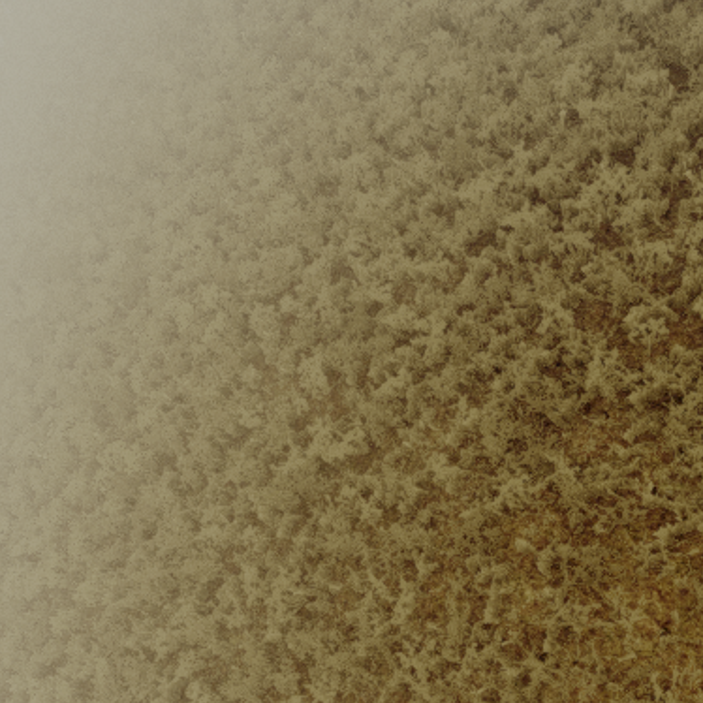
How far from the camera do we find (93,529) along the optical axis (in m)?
10.3

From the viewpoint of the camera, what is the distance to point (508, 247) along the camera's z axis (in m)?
8.76

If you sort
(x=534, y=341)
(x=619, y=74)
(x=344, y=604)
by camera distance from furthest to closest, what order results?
(x=619, y=74) → (x=534, y=341) → (x=344, y=604)

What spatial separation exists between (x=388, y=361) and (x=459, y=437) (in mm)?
1577

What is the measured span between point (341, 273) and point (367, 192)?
1667mm

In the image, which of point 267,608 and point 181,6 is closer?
point 267,608

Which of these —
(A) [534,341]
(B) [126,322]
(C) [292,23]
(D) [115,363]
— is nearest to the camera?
(A) [534,341]

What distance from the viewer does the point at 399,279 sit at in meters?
9.71

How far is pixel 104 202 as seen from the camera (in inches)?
606

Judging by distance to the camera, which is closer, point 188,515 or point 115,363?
point 188,515

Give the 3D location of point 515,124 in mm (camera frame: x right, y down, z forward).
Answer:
(2301, -3166, 9585)

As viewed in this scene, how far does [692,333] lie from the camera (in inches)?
289

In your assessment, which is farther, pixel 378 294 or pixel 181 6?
pixel 181 6

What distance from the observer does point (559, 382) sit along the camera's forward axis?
733cm

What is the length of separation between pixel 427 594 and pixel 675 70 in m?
7.68

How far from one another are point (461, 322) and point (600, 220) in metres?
2.15

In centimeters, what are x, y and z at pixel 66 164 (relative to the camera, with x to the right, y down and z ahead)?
(-849, -546, 1800)

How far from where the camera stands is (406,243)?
9925 millimetres

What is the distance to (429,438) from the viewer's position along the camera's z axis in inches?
325

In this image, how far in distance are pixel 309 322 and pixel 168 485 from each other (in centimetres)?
372

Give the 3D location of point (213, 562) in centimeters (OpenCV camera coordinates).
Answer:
(-205, 315, 842)

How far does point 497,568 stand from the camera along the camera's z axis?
675cm

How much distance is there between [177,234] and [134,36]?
10314 mm
